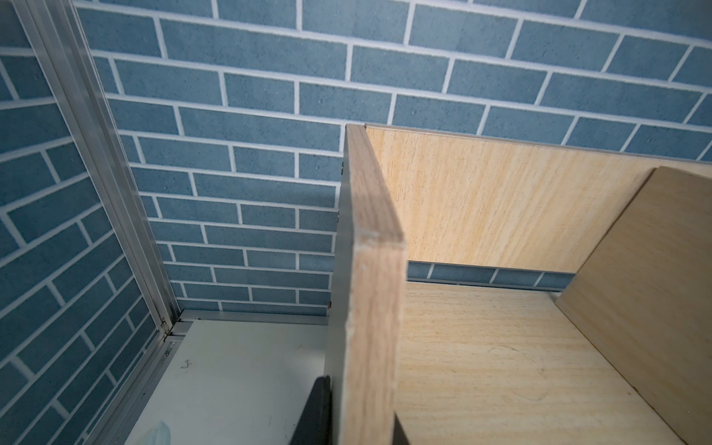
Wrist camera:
i need the depth for the point at [317, 81]
Use a full sentence.
From where the picture was taken, the point at [317, 81] is about 31.3 cm away.
the depth at the point at [485, 327]? Use a full sentence.
The camera is separated from the point at [485, 327] by 20.3 cm.
I'm checking: the point at [609, 162] further than 16 cm from the camera? Return a boolean.
True
Guess how far the point at [595, 50] is from the lens. Use a full sentence.
Along the camera's viewing axis, the point at [595, 50] is 29.8 cm out.
